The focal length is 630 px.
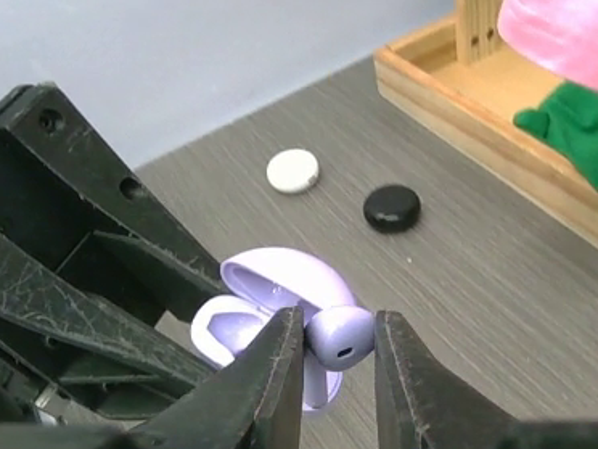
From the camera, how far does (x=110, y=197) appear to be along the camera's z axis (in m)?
0.21

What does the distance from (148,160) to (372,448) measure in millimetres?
466

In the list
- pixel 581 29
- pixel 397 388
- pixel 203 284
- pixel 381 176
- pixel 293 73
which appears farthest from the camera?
pixel 293 73

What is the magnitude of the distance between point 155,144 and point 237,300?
1.890ft

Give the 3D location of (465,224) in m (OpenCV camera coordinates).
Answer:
(0.140, 0.000, 0.521)

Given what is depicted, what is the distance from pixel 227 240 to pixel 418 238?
0.558 ft

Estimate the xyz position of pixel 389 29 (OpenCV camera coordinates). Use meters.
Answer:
(0.117, -0.247, 0.806)

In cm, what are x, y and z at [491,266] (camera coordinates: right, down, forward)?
(15.1, 3.3, 48.4)

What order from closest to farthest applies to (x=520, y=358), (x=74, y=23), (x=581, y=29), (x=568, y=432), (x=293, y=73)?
(x=568, y=432), (x=581, y=29), (x=520, y=358), (x=74, y=23), (x=293, y=73)

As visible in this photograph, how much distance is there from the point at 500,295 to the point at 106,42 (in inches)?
18.08

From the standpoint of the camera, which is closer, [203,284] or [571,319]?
[203,284]

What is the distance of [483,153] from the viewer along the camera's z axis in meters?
0.56

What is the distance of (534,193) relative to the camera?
51.6 cm

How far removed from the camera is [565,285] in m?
0.46

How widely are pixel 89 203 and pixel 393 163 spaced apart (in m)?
0.42

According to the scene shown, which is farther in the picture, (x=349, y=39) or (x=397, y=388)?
(x=349, y=39)

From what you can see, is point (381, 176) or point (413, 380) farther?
point (381, 176)

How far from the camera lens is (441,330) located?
17.78 inches

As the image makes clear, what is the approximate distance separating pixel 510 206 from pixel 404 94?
175 mm

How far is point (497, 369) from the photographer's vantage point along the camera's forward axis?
1.376 feet

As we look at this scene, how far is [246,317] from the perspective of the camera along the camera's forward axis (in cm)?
19.1

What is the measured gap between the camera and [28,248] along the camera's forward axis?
215mm

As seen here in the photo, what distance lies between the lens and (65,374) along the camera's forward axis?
222 millimetres
